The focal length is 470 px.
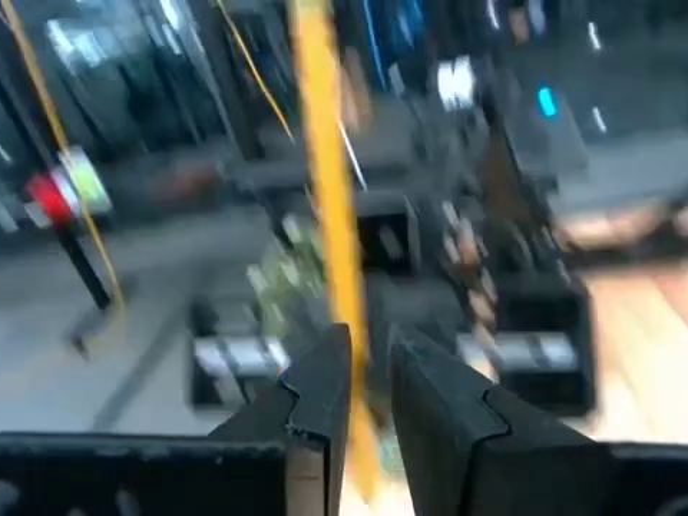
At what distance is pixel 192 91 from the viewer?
11.119 ft

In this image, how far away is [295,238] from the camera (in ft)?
1.767

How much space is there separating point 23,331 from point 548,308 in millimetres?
3356

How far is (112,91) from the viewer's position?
11.194 ft

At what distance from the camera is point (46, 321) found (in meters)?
2.844

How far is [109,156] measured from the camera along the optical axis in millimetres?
3642

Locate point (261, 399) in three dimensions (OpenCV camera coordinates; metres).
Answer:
(-0.012, 0.021, 0.067)

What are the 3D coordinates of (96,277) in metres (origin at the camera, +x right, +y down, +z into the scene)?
(-1.580, 0.124, 2.893)

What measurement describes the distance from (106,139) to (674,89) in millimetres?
4049

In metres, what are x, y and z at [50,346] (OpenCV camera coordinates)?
(-1.669, 0.502, 2.556)

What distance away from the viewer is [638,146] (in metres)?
3.132

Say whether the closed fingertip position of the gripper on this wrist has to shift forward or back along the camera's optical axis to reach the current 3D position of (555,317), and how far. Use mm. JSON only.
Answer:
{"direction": "forward", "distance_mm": 94}

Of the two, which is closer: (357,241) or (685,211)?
(357,241)

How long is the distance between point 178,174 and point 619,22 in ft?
10.229

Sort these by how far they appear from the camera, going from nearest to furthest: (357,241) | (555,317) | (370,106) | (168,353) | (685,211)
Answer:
(555,317) → (357,241) → (685,211) → (370,106) → (168,353)

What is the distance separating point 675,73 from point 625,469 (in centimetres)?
387.8

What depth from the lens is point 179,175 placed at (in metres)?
3.405

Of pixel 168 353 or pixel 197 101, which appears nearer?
pixel 168 353

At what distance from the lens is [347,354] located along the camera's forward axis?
84mm

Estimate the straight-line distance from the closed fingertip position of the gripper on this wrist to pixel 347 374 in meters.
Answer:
0.031

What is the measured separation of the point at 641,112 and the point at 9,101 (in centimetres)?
450.5

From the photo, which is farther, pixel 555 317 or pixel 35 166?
pixel 35 166

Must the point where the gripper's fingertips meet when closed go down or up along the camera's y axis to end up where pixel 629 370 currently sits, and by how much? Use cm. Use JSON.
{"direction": "down", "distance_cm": 10.7}

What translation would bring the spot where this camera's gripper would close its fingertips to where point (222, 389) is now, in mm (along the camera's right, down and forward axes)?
(-67, 46, 120)

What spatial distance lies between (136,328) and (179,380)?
2.189 ft

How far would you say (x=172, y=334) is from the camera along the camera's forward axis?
237.0cm

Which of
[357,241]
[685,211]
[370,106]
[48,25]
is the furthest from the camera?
[48,25]
